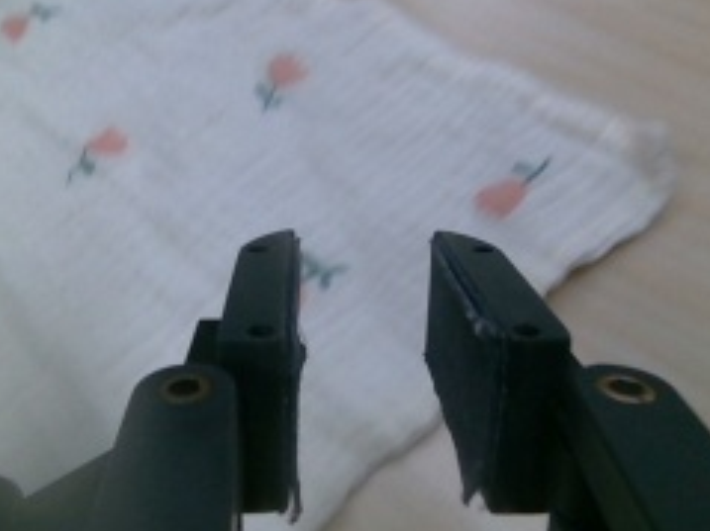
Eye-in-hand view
3D dist the cloth at column 126, row 232 to pixel column 610, row 381 (mm) = 181
the cloth at column 126, row 232 depth estimate (mm) = 218
distance camera to pixel column 681, row 470 (mm) = 61
sensor-to-pixel column 473, row 366 distance (mm) = 82
distance camera to pixel column 461, row 229 (mm) = 207
